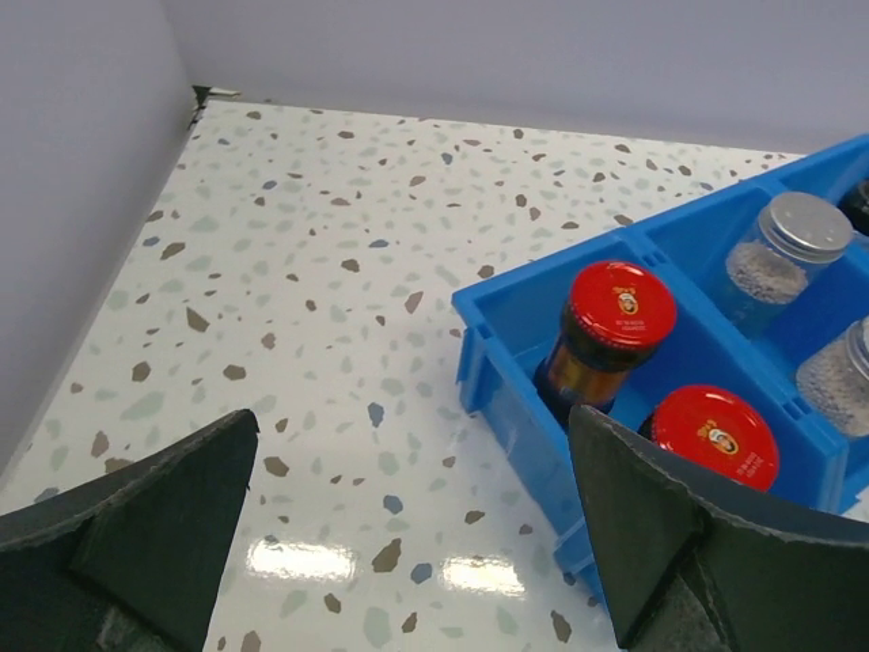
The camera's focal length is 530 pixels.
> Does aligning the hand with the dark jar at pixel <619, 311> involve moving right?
yes
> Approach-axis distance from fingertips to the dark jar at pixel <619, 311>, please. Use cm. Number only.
14.2
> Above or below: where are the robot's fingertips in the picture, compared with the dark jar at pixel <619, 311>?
below
